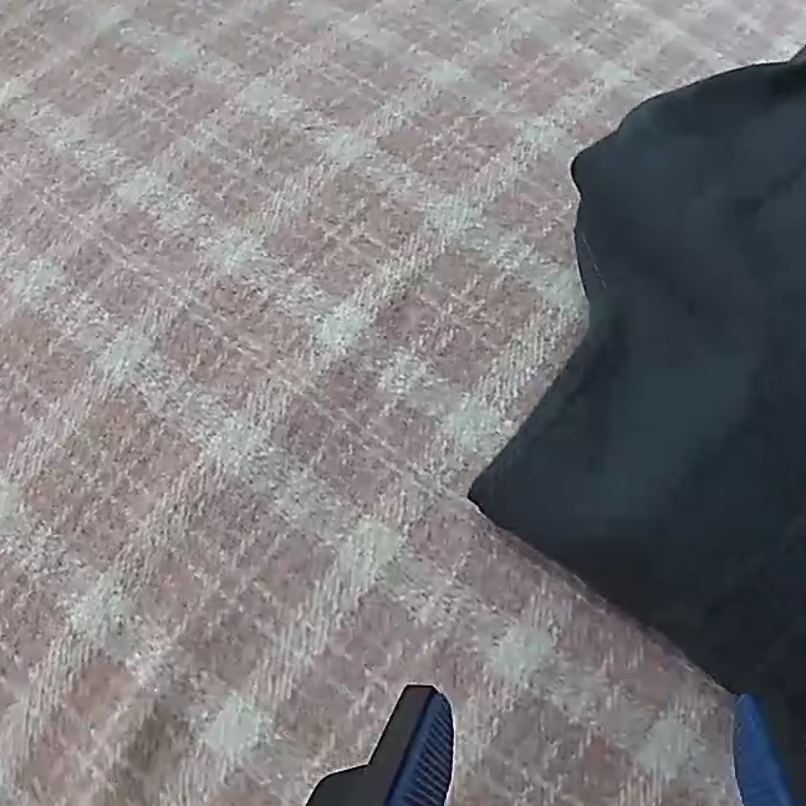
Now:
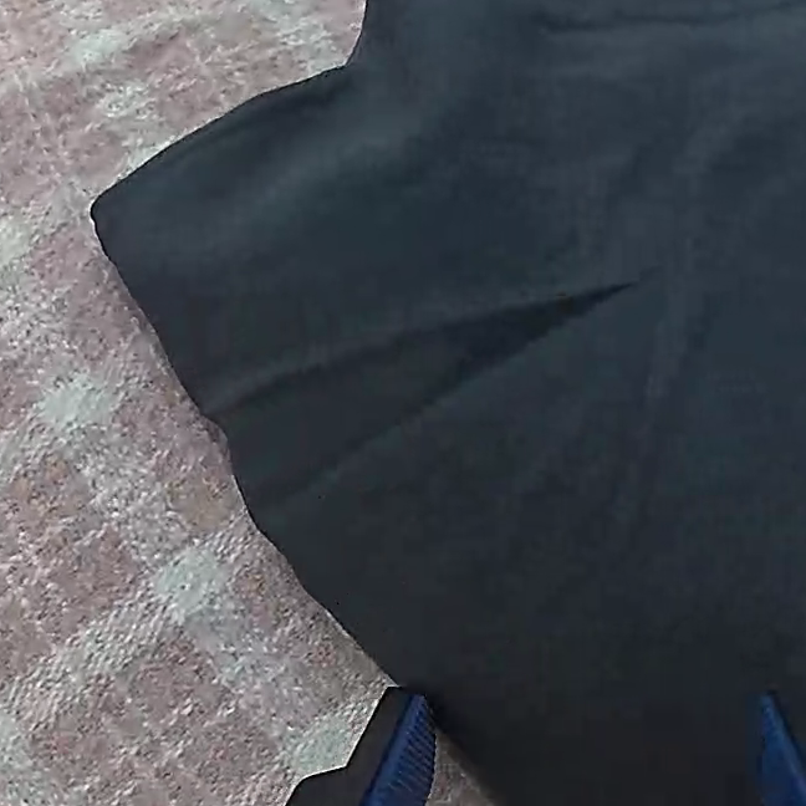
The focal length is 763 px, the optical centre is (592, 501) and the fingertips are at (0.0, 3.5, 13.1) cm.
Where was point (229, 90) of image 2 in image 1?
[487, 331]
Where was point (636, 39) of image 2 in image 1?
out of view
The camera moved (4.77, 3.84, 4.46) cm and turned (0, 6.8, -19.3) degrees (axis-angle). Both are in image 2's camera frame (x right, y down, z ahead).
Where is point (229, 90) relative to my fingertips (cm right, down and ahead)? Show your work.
In image 1: (487, 331)
Lens distortion: too large to triangulate
Depth by eye: about 13.5 cm
Right of the camera: about -7.9 cm
Down from the camera: about -9.0 cm
From the fingertips = (right, down, depth) - fingertips = (-7.9, -9.0, 13.5) - (0.0, 3.5, 13.1) = (-7.9, -12.5, 0.4) cm
Would the fingertips close on that exact spot? no
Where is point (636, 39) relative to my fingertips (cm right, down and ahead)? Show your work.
In image 1: out of view, so can't triangulate
Depth by eye: about 14.6 cm
Right of the camera: about 1.0 cm
Down from the camera: about -10.2 cm
From the fingertips = (right, down, depth) - fingertips = (1.0, -10.2, 14.6) - (0.0, 3.5, 13.1) = (1.0, -13.7, 1.5) cm
Would the fingertips close on that exact spot? no
